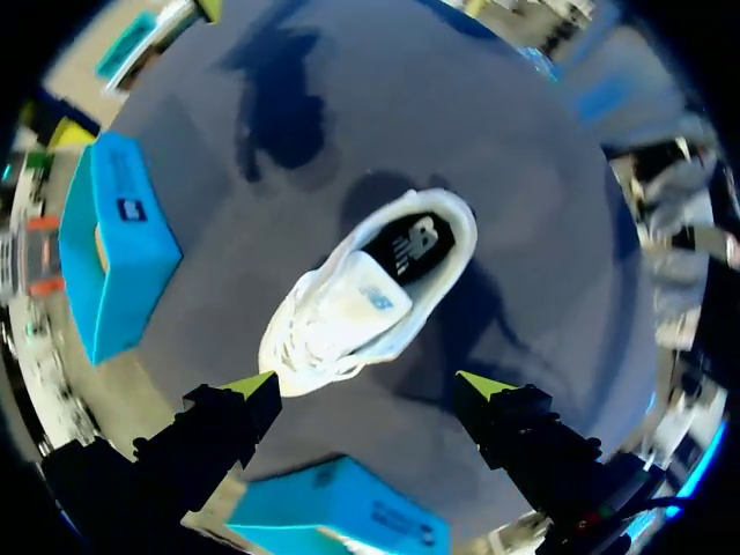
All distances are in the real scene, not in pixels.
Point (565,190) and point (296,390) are forty-three centimetres apart.
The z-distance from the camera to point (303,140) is twenty-six centimetres.
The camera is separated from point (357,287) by eighteen centimetres.
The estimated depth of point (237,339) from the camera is thirty-one centimetres.
